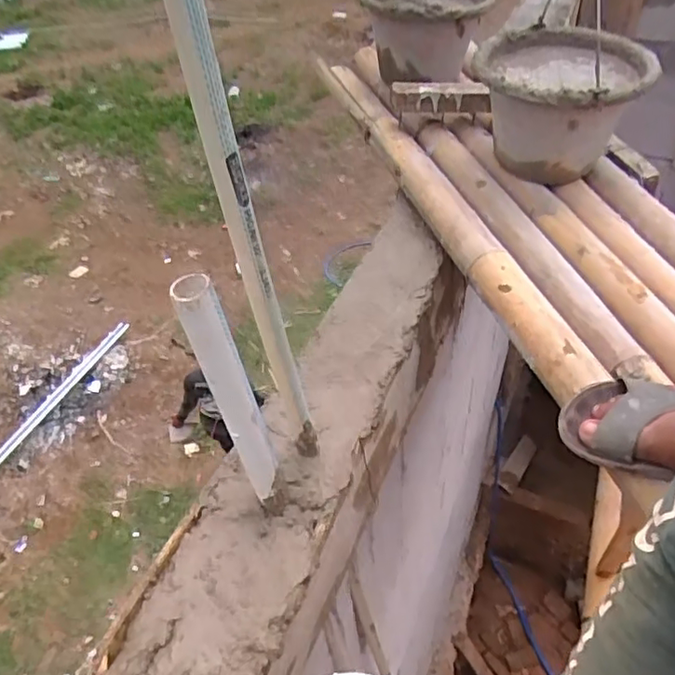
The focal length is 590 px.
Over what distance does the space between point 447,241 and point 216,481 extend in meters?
0.475

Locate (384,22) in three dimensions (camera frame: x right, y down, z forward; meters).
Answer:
(0.088, -0.584, 1.085)

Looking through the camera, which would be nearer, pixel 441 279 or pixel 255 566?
pixel 255 566

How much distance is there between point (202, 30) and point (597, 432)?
492 millimetres

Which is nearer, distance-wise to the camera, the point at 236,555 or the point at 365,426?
the point at 236,555

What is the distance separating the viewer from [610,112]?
0.822 metres

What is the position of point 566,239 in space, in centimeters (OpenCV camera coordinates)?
(32.9, -14.1, 84.4)

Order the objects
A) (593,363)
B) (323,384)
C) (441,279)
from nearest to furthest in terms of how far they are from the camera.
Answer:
(593,363) < (323,384) < (441,279)

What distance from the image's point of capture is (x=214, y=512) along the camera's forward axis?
2.086ft

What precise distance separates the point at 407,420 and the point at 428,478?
2.502 ft

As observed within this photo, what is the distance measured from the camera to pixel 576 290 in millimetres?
756

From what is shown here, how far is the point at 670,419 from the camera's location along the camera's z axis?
0.560 m

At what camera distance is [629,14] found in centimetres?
189.3

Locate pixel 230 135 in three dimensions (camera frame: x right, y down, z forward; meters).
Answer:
(-0.070, -0.133, 0.390)

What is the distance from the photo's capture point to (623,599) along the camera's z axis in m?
0.328

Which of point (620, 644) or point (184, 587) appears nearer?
point (620, 644)

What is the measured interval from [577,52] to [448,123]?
0.236m

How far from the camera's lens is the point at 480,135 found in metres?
1.080

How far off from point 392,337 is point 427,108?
453 mm

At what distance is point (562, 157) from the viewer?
2.877 feet

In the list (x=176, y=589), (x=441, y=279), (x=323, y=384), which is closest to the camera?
(x=176, y=589)

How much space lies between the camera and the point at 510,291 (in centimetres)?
76.3
